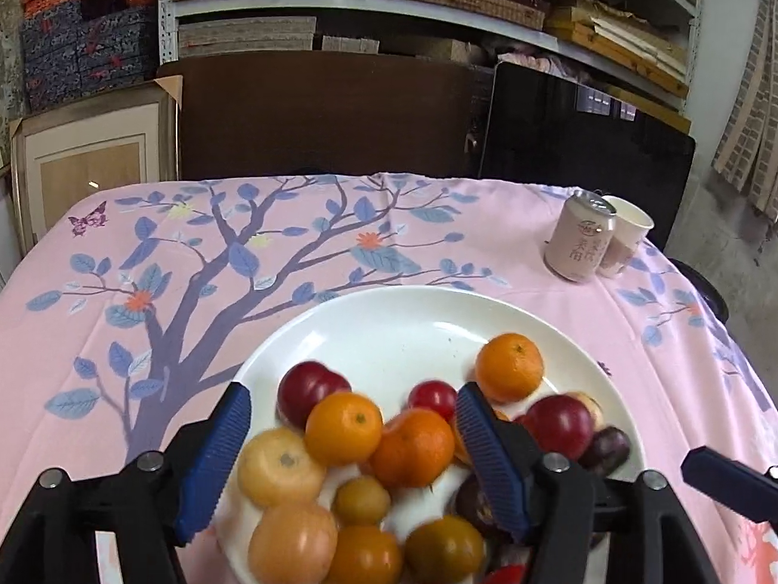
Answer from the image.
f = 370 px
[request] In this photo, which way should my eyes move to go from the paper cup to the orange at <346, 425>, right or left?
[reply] left
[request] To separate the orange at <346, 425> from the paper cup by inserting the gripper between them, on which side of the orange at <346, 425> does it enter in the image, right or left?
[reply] right
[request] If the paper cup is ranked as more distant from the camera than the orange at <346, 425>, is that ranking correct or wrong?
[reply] correct
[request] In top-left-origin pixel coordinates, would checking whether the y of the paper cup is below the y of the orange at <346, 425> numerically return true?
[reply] yes
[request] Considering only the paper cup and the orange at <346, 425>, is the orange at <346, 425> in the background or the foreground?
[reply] the foreground
